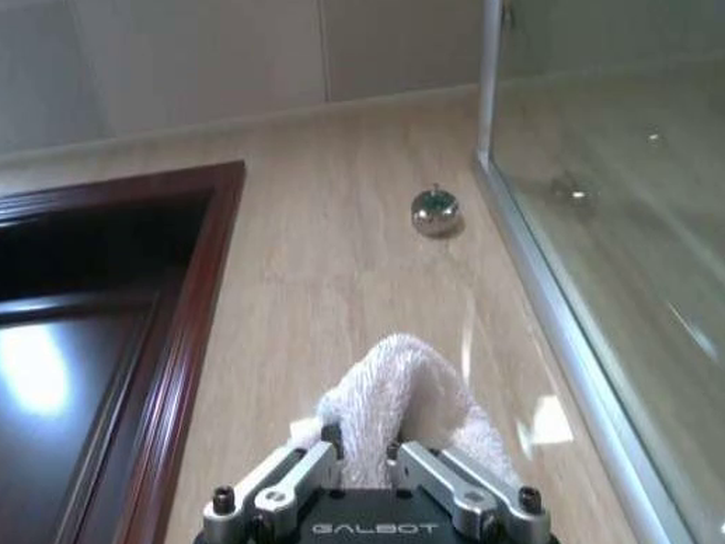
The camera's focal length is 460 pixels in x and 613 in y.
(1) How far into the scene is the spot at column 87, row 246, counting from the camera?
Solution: around 40.8 in
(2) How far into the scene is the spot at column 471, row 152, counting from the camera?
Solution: around 41.6 in
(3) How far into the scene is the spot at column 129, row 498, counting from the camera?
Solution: around 20.6 in
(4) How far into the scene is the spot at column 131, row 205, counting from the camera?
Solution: around 40.1 in
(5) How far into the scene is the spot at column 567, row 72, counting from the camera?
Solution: around 27.2 in
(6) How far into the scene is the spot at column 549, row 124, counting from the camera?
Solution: around 29.9 in
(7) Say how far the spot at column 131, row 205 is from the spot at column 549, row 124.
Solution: around 34.2 in
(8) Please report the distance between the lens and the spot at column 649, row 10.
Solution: around 19.7 in
